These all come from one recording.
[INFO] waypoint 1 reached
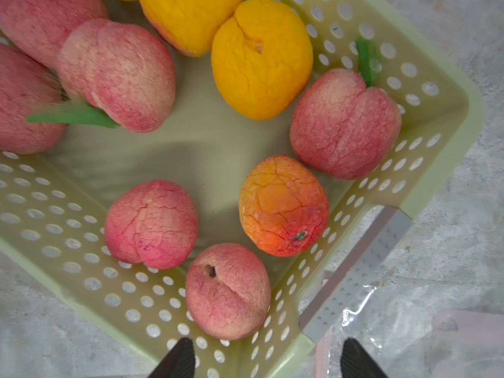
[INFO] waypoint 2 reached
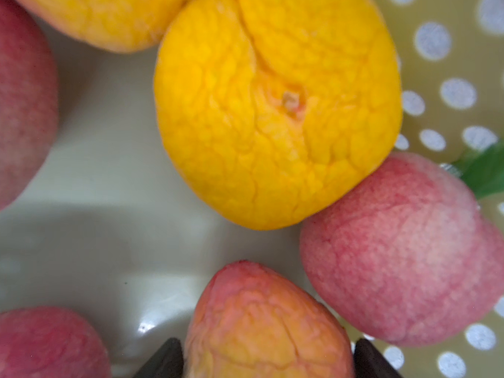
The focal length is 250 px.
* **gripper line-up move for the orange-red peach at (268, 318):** left by 0.0 in, up by 0.9 in
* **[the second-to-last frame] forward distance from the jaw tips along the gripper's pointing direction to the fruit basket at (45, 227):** 2.9 in
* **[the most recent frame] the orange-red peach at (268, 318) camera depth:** 3.2 in
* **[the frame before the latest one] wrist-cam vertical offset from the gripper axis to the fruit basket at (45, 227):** up by 0.3 in
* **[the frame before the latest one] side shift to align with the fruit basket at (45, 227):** left by 5.7 in
